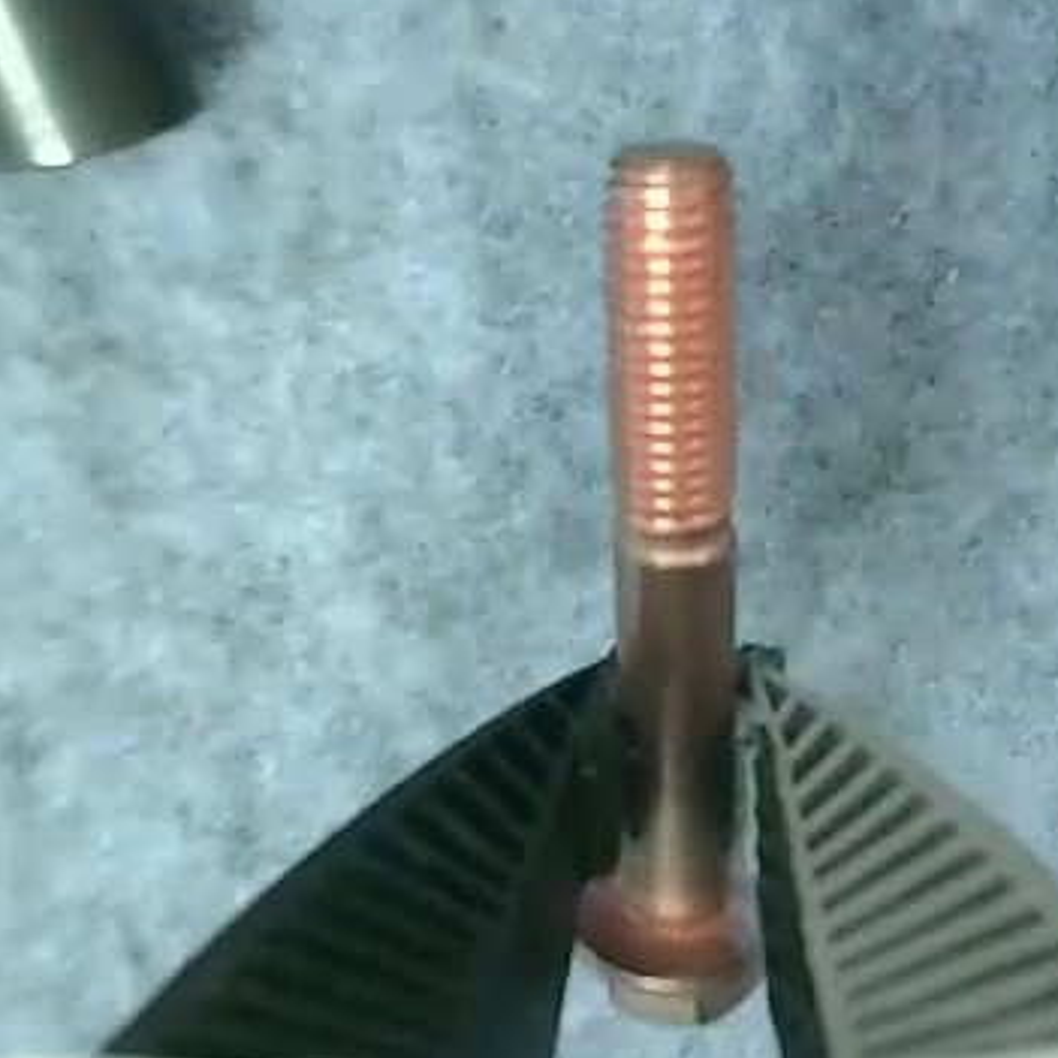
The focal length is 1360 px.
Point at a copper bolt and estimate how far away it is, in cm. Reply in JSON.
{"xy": [667, 920], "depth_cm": 12.3}
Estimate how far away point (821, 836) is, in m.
0.098
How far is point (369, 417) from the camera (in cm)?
13.0
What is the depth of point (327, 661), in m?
0.140
